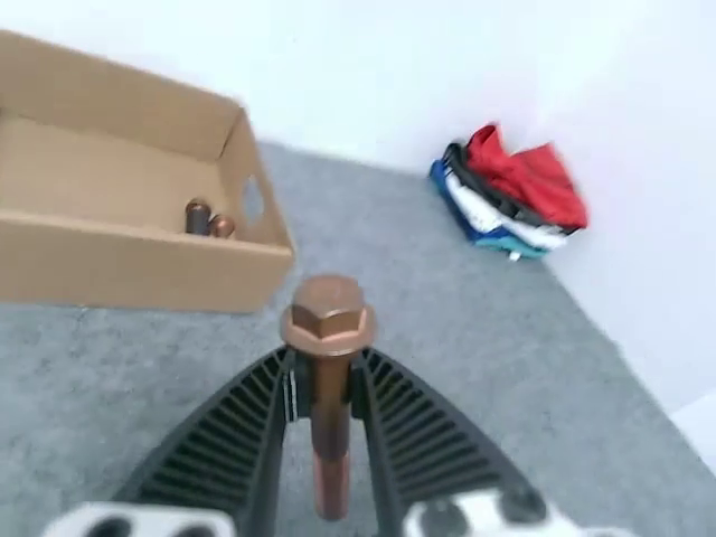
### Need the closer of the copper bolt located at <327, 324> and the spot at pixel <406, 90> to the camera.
The copper bolt located at <327, 324>.

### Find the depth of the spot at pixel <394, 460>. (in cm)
8.6 cm.

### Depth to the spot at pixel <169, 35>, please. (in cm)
46.9 cm.

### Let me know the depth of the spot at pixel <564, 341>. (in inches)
23.3 in.

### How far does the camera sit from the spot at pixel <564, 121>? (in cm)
73.5 cm.

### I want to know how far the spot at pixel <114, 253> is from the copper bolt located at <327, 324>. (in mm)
206 mm.

